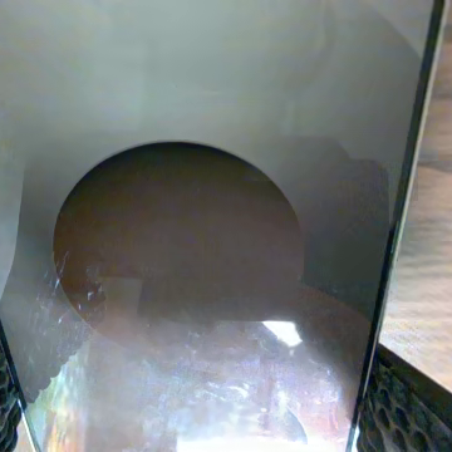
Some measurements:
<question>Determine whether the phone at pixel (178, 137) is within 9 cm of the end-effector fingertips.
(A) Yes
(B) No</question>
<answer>(A)</answer>
